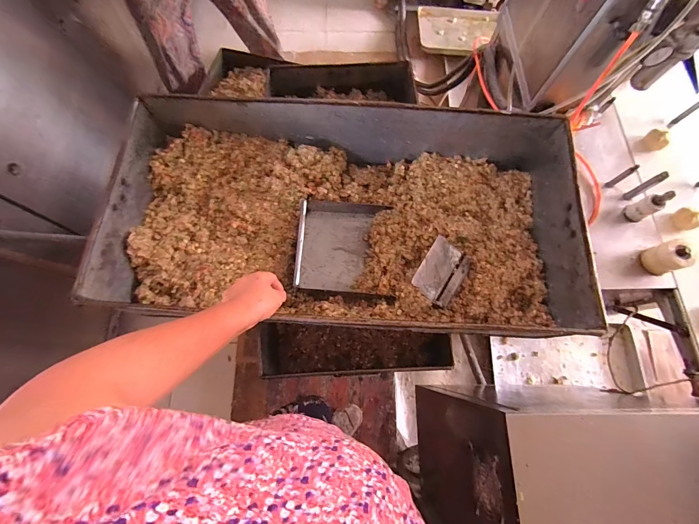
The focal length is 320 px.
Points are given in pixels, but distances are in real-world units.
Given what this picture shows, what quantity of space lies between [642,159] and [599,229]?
288 millimetres

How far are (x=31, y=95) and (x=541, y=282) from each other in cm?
157.2

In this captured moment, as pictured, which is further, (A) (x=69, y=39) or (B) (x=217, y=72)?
(B) (x=217, y=72)

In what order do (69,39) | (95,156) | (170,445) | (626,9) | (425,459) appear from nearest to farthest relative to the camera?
(170,445)
(626,9)
(425,459)
(69,39)
(95,156)

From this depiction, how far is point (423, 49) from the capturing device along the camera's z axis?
2.012 meters

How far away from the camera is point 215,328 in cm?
43.3

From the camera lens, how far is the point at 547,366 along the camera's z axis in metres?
1.470

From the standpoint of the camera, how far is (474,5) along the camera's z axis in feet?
7.026

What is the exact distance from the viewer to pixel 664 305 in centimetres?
85.0

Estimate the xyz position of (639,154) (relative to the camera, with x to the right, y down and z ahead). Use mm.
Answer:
(829, -308, 936)

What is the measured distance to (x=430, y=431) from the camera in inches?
40.68

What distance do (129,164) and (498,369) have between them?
5.016 ft

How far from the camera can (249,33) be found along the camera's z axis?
5.445ft

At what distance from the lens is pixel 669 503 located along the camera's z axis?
0.647 meters

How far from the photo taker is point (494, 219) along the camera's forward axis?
30.07 inches

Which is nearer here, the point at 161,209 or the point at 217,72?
the point at 161,209

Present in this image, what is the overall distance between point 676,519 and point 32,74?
79.92 inches

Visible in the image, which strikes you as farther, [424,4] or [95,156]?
[424,4]

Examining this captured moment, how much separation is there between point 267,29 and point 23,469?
1987 millimetres

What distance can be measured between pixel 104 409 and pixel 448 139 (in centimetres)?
77.4

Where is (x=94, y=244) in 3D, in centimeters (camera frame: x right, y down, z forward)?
(-46.1, -3.1, 58.0)

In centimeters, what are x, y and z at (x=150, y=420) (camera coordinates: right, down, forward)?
(-12.8, 10.2, 20.8)

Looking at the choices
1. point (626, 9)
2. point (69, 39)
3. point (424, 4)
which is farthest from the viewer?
point (424, 4)
